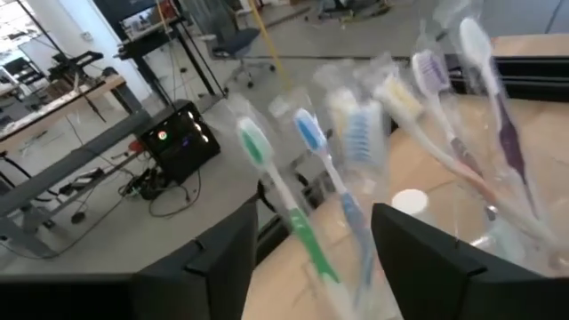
### Is the point at (177, 263) at a shallower depth than the point at (71, 76)? Answer yes or no.
yes

### I'd like the distance from the camera to the point at (242, 182). (in feet)
Around 6.4 ft.

### How far does the camera sit from the point at (28, 209) in feet?
Close to 7.4 ft.

### How far is the point at (101, 92) from where the picture was taken in feet?
Maybe 6.7 ft.

